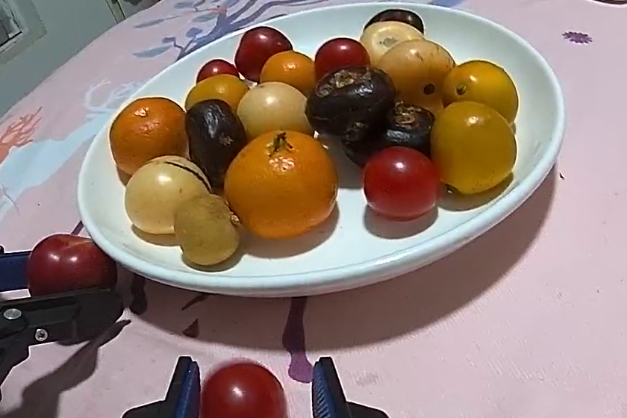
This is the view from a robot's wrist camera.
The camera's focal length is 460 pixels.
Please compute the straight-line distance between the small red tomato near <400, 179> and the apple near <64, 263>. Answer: 13.7 cm
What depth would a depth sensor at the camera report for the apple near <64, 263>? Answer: 17.9 cm
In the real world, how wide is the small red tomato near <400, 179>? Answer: 3.0 cm
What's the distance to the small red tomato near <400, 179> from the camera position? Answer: 16.5 cm
